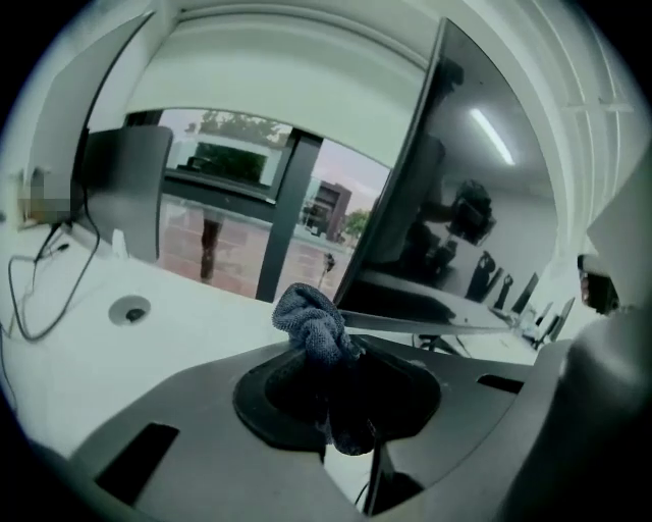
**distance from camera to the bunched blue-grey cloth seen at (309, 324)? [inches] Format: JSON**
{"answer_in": 4}

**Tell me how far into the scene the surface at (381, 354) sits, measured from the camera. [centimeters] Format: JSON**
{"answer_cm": 8}

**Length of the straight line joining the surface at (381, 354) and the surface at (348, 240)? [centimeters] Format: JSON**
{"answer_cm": 52}

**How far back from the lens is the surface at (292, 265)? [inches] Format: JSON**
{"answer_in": 23}

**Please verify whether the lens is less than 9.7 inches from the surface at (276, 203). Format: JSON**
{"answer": false}

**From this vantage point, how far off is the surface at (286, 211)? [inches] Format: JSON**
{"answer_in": 20}

